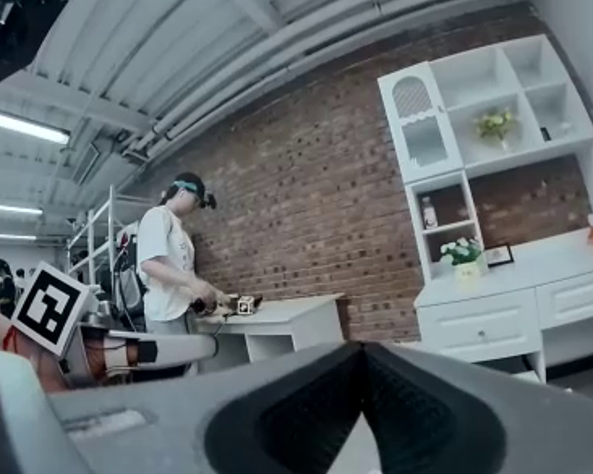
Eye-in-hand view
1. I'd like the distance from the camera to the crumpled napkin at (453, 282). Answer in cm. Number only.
Can't see any crumpled napkin.
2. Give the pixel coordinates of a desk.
(554, 290)
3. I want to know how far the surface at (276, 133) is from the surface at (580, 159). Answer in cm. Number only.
213.0
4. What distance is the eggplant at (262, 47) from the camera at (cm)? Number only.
Not visible.
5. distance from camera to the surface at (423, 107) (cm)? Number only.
102.5
